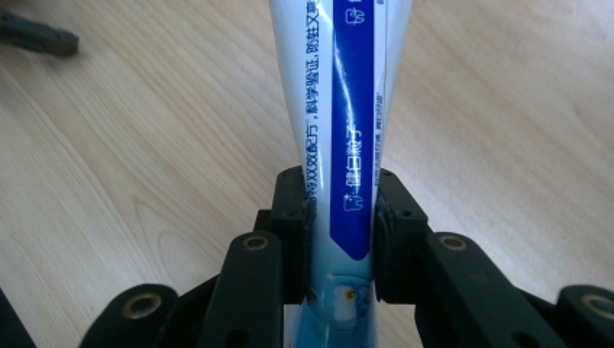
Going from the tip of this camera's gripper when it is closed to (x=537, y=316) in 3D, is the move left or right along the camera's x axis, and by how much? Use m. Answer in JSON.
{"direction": "right", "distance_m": 0.028}

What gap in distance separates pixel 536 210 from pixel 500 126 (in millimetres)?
53

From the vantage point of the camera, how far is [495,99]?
0.637ft

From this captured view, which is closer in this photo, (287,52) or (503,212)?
(287,52)

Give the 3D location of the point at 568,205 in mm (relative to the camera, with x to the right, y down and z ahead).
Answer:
(149, 18, 177)

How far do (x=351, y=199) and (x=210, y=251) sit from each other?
13.8 cm

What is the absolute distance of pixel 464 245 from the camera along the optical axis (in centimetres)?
7.0

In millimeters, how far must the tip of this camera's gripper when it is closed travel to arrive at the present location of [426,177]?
99

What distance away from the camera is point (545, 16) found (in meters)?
0.20

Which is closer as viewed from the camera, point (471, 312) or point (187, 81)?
point (471, 312)

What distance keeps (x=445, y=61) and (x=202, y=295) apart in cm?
20.3

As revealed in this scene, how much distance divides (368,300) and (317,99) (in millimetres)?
54

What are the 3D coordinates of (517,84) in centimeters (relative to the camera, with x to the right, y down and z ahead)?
(13.2, -5.5, 19.5)

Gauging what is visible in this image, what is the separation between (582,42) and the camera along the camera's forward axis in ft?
0.65

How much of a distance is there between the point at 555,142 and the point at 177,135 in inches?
9.31

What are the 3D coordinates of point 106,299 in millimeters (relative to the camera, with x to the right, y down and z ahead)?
(-123, 78, 193)

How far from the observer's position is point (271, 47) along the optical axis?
218mm

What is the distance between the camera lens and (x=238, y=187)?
7.86 inches

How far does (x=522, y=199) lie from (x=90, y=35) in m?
0.32

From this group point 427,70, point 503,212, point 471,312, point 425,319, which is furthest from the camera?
point 427,70

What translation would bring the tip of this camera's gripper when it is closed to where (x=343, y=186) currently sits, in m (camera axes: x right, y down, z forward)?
(0.001, -0.003, -0.031)

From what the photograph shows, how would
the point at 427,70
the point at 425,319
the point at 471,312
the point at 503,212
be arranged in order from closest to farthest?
the point at 471,312, the point at 425,319, the point at 503,212, the point at 427,70

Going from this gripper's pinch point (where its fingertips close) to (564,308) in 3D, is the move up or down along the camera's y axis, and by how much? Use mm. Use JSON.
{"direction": "down", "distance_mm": 18}

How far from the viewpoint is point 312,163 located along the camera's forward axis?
82 millimetres

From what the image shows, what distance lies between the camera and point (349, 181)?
81 mm

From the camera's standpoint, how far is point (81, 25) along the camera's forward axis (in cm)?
24.1

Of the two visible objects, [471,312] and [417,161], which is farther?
[417,161]
